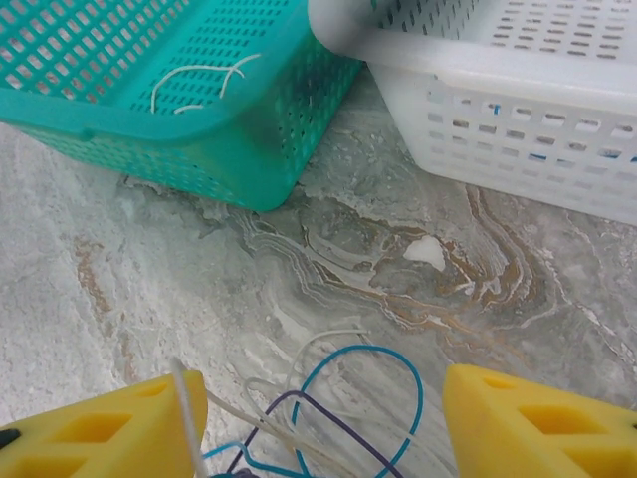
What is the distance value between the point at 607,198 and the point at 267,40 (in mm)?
278

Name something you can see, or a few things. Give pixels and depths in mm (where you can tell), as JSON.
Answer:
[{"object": "cream strand", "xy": [297, 356]}, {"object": "table", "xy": [150, 259], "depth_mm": 239}, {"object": "teal basket", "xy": [250, 149], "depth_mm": 168}, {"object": "cream cable", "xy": [200, 69]}]

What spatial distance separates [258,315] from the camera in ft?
0.67

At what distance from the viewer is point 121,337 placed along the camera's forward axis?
215 millimetres

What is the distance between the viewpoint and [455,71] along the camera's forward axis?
111mm

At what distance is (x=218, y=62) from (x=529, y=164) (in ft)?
0.87

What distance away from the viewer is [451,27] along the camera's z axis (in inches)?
9.36

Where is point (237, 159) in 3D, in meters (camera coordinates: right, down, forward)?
(-0.036, -0.034, 0.168)

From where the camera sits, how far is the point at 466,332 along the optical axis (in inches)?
7.00

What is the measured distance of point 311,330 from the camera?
19.4cm

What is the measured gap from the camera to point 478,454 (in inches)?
2.98

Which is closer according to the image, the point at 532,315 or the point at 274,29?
the point at 532,315

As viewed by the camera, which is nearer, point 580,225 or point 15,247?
point 580,225

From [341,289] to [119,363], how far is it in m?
0.13

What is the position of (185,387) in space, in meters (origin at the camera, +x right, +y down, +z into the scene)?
(-0.029, 0.032, 0.082)

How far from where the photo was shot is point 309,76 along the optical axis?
0.19m

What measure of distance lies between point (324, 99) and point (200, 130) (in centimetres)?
12.0

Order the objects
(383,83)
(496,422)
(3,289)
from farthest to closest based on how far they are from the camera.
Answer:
(3,289) > (383,83) > (496,422)
